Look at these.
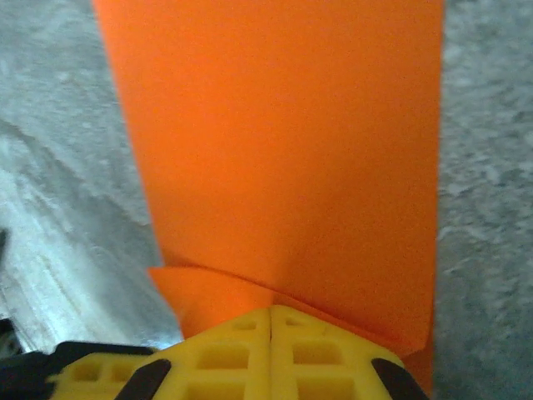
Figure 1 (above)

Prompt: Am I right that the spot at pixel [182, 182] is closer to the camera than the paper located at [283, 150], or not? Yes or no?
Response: No.

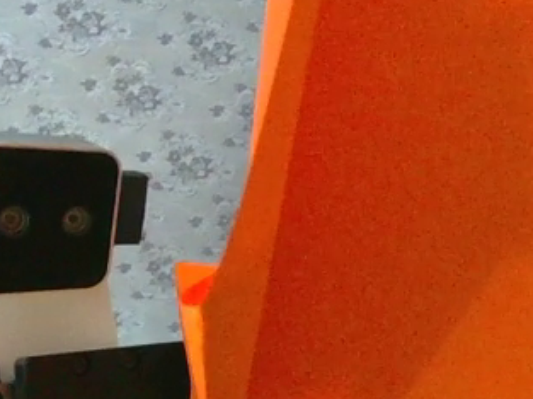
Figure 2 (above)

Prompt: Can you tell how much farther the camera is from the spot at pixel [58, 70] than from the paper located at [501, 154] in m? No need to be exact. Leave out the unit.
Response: 0.47

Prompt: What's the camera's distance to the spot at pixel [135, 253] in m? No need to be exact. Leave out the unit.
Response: 0.66

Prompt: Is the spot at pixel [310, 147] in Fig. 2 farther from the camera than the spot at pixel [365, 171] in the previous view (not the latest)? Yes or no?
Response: Yes.

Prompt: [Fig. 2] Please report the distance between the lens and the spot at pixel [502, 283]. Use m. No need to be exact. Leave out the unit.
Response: 0.14

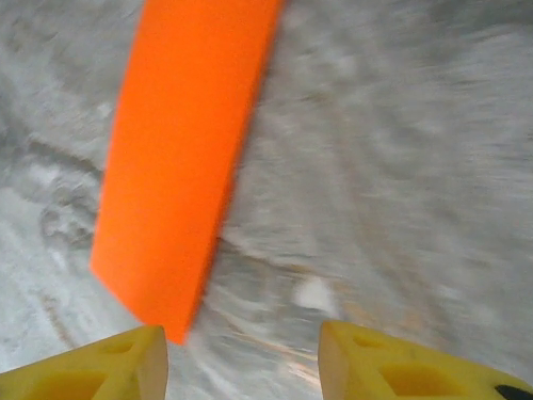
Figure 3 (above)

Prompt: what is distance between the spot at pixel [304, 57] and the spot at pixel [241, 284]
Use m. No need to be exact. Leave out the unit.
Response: 0.12

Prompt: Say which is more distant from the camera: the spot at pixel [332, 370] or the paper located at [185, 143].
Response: paper located at [185, 143]

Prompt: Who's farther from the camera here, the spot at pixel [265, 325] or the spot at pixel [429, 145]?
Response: spot at pixel [265, 325]

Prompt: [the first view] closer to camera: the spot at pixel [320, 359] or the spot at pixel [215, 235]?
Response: spot at pixel [320, 359]

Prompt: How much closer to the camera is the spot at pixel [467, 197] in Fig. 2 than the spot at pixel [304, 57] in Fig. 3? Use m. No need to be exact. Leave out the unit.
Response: 0.05

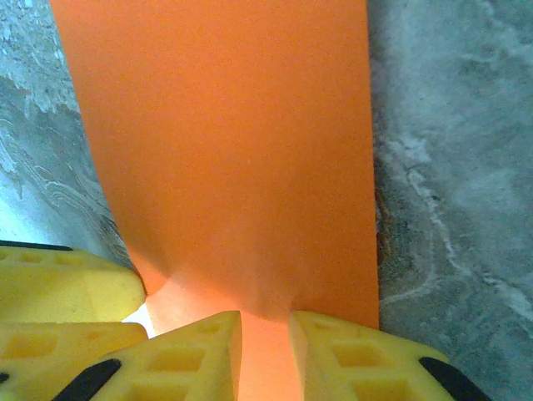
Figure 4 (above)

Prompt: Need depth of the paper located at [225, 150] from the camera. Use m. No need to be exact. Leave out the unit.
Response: 0.08

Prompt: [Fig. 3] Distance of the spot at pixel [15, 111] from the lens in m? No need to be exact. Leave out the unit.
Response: 0.32

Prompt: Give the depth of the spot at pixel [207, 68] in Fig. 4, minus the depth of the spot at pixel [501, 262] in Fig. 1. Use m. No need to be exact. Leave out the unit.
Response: 0.02

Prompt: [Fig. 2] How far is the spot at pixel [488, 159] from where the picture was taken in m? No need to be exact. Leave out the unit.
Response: 0.14

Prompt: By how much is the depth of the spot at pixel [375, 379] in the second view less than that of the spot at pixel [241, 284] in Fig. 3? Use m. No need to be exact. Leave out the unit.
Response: 0.08

